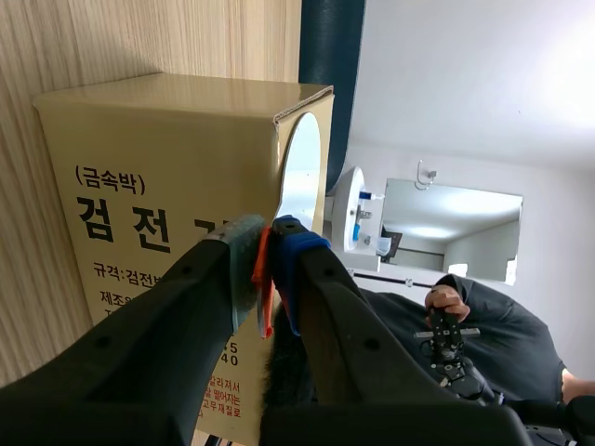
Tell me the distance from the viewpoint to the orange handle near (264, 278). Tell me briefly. The camera is 0.11 m from the orange handle near (264, 278).
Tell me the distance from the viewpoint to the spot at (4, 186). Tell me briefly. The camera is 0.14 m from the spot at (4, 186).
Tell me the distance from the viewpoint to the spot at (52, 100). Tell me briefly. The camera is 0.14 m from the spot at (52, 100).
